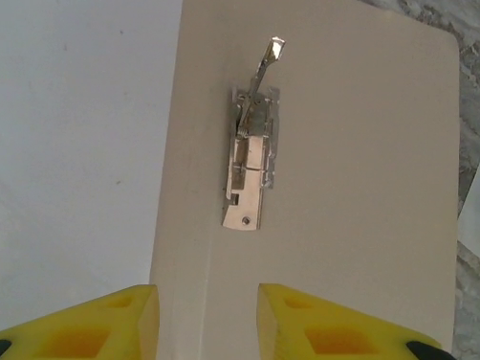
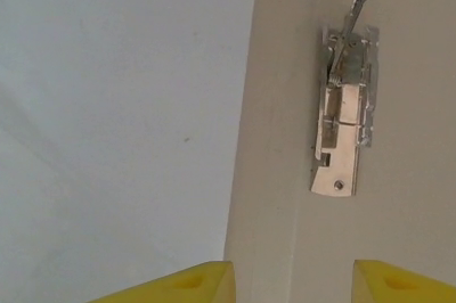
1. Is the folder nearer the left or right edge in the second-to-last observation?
Right
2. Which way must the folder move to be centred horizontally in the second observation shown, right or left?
Left
